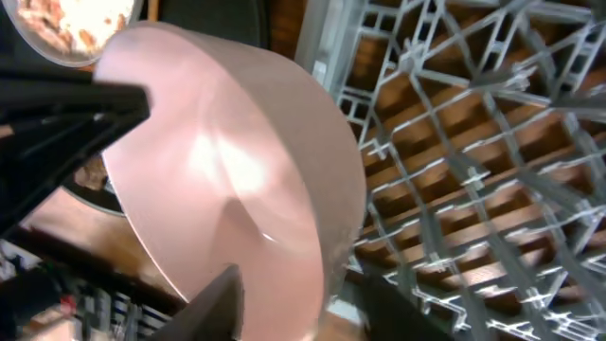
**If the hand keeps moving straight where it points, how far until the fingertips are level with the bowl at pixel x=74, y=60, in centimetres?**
I'd say 27 cm.

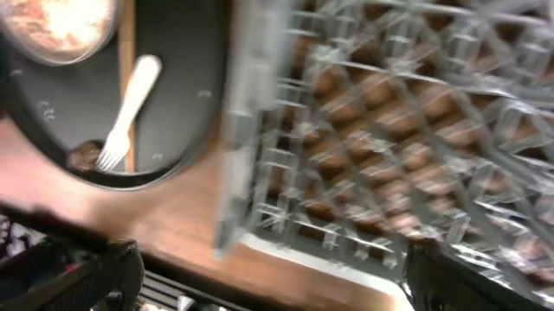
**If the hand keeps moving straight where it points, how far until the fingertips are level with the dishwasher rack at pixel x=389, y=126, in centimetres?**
I'd say 19 cm.

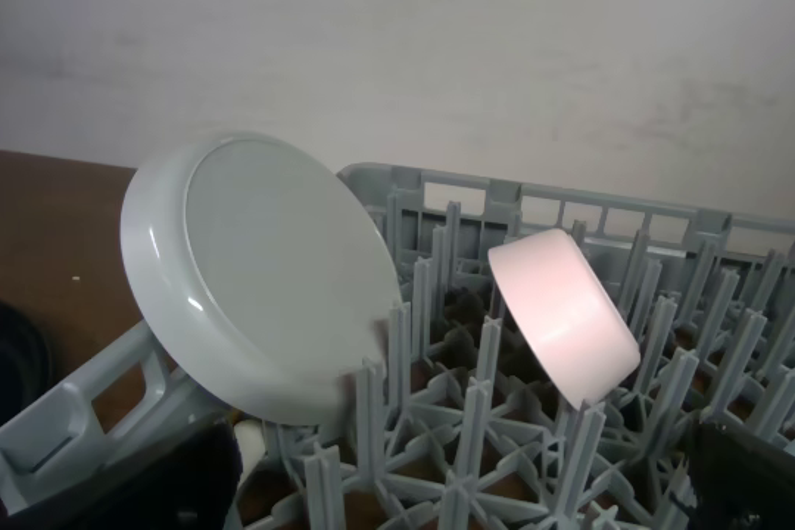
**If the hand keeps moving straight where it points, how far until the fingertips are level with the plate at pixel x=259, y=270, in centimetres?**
I'd say 14 cm.

